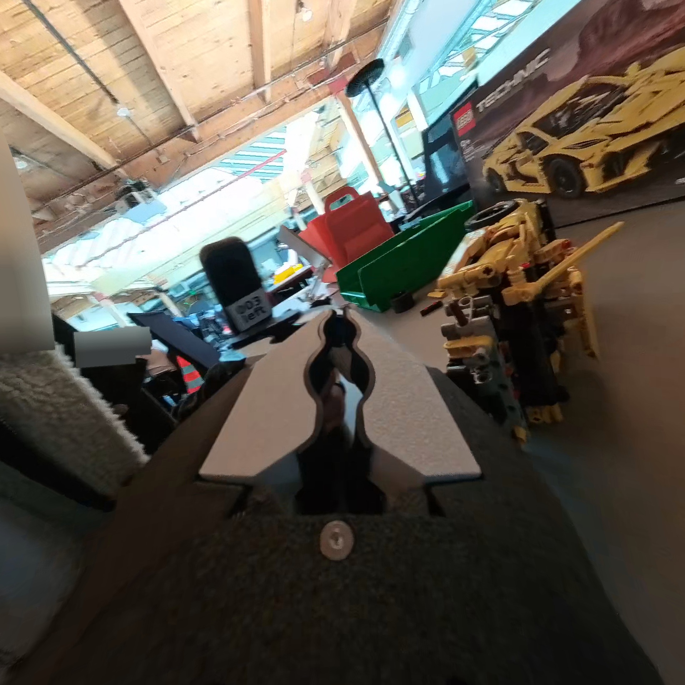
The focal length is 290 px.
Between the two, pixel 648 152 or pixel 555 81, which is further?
pixel 555 81

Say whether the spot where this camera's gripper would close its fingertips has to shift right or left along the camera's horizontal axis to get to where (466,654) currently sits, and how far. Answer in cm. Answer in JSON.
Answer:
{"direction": "right", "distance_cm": 1.7}

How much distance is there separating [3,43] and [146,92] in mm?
1350

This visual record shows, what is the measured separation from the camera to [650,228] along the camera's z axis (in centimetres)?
34.0

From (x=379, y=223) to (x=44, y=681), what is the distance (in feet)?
4.139

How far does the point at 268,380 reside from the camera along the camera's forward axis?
90 mm

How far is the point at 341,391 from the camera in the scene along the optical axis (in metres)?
0.295

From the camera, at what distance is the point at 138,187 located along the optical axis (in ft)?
13.350

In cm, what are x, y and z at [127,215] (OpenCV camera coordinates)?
(-307.4, -181.4, 411.0)

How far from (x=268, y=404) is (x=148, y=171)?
18.906ft

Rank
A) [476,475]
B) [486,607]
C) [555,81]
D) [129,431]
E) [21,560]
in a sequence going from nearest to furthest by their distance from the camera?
[486,607] < [476,475] < [21,560] < [129,431] < [555,81]

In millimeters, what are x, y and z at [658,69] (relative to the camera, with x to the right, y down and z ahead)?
(354, -306, 322)

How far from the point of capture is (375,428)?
7.4 centimetres

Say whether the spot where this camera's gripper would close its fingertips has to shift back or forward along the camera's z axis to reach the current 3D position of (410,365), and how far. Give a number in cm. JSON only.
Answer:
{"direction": "back", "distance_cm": 5.6}

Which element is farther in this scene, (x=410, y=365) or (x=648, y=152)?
(x=648, y=152)

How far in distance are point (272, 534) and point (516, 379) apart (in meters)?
0.178

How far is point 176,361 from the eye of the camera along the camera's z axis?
8.295 ft

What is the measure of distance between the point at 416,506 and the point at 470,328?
11.2 cm

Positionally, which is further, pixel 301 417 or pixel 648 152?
pixel 648 152

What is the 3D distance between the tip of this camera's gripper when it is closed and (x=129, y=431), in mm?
243

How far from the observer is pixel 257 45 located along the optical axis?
3583 mm

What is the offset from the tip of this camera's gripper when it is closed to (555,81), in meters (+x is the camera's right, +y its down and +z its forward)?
(0.295, -0.345, 0.245)

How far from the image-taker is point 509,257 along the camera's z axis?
0.504 feet

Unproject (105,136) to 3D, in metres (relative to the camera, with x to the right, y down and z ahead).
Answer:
(-3.021, -2.624, 3.667)

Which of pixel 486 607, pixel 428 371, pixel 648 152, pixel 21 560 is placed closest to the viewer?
pixel 486 607

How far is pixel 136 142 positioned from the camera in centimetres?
405.2

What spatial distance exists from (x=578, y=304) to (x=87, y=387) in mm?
335
